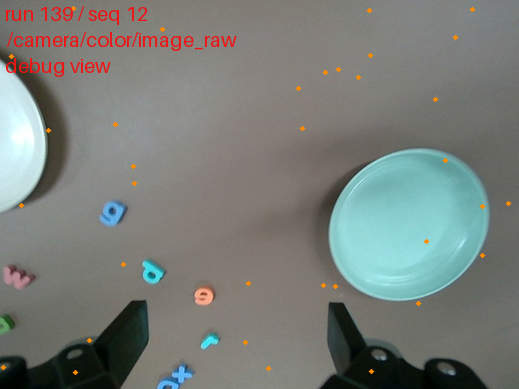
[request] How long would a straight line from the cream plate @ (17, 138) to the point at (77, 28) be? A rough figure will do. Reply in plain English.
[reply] The segment joining the cream plate @ (17, 138) and the point at (77, 28) has a length of 149 mm.
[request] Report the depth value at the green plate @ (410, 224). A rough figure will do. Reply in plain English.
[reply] The depth of the green plate @ (410, 224) is 409 mm.
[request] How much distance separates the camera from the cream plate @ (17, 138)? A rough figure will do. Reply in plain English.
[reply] The cream plate @ (17, 138) has a depth from the camera of 373 mm.
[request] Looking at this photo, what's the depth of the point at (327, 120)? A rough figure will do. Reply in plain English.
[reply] Measured from the camera, the point at (327, 120) is 379 mm away.
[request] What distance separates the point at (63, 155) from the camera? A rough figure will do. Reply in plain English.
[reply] The distance between the lens and the point at (63, 155) is 391 mm.
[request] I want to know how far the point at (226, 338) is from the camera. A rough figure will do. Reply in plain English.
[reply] The depth of the point at (226, 338) is 455 mm.
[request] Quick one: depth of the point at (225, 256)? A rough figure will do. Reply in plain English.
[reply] From the lens, the point at (225, 256) is about 424 mm away.
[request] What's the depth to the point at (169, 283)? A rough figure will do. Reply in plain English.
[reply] The depth of the point at (169, 283) is 434 mm.
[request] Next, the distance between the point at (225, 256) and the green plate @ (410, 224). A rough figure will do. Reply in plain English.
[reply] A straight line from the point at (225, 256) to the green plate @ (410, 224) would be 248 mm long.
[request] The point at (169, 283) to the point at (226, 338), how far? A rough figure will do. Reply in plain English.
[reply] The straight-line distance between the point at (169, 283) and the point at (226, 338) is 117 mm.
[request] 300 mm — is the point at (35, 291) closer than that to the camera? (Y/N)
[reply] N.
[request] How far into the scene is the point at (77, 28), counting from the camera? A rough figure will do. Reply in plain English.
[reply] The z-distance from the camera to the point at (77, 28) is 355 mm.
